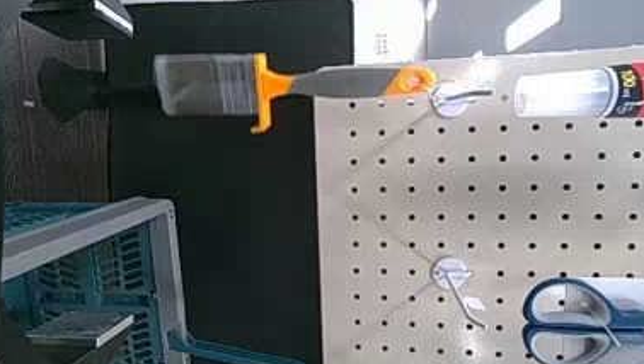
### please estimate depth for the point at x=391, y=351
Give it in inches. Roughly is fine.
Approximately 16 inches.

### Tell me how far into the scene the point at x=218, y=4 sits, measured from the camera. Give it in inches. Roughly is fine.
Approximately 17 inches.

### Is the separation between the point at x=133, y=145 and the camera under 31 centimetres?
Nope.

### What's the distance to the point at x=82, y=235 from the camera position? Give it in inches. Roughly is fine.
Approximately 9 inches.

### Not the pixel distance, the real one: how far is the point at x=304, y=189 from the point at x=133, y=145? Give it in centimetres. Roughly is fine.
Approximately 21 centimetres.

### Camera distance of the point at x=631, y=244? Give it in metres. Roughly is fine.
Approximately 0.35 metres.

